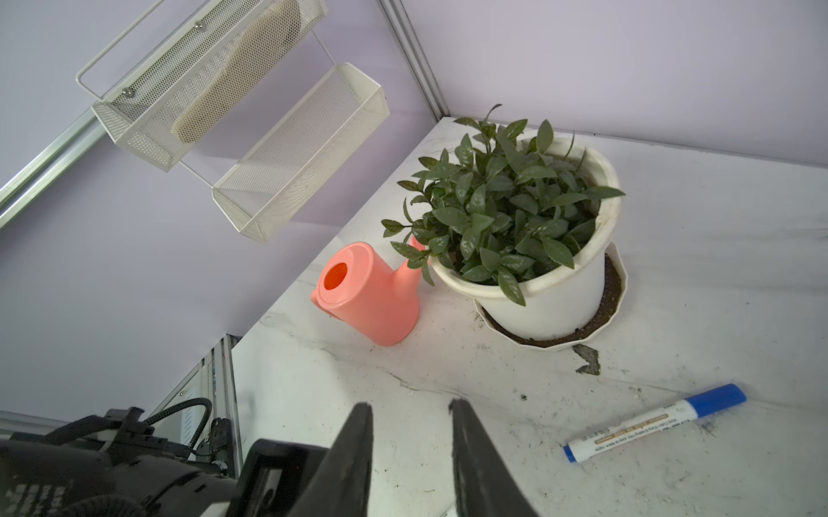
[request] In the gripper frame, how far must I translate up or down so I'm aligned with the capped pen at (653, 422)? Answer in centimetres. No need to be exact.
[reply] Go 13cm down.
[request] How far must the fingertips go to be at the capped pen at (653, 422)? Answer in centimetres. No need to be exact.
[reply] About 26cm straight-line.
